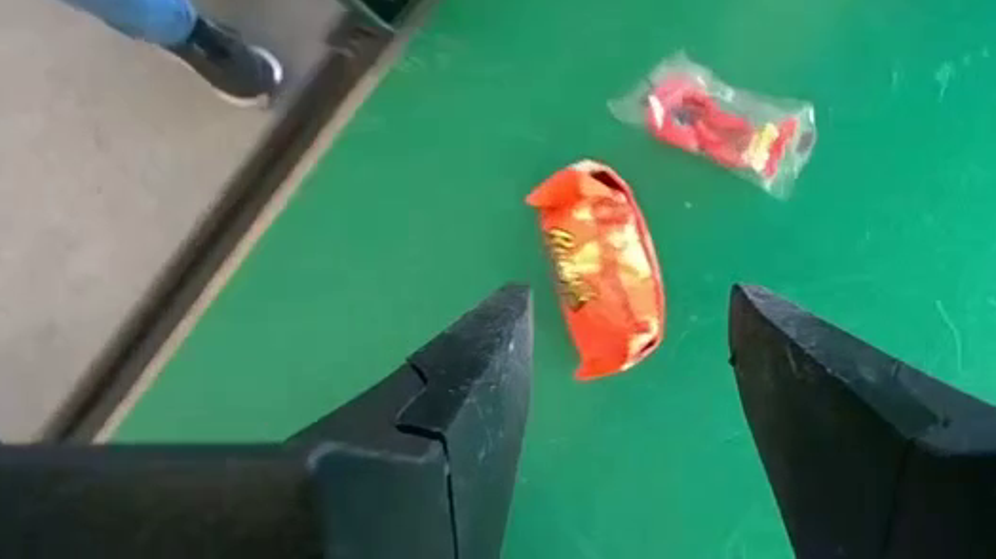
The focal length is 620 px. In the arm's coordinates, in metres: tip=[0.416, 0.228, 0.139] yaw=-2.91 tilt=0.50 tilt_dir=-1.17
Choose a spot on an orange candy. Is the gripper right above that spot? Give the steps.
Orange candy: at (601, 270)
Where the gripper would land: (645, 308)
Error right in the image ≈ -0.016 m
Error up in the image ≈ 0.013 m
Image right, in the arm's axes = (cos(yaw), sin(yaw)) = (cos(-2.91), sin(-2.91)) = (-0.973, -0.230)
Image up, in the arm's axes = (-sin(yaw), cos(yaw)) = (0.230, -0.973)
Move = error right * image right + error up * image up = -0.016 * (-0.973, -0.230) + 0.013 * (0.230, -0.973) = (0.019, -0.009) m
Goal = tip + move = (0.416, 0.228) + (0.019, -0.009) = (0.435, 0.219) m
Length of the move = sqrt(0.019^2 + (-0.009)^2) = 0.021 m
Lined up (within 0.02 m)? 0.021 >= 0.02, so no
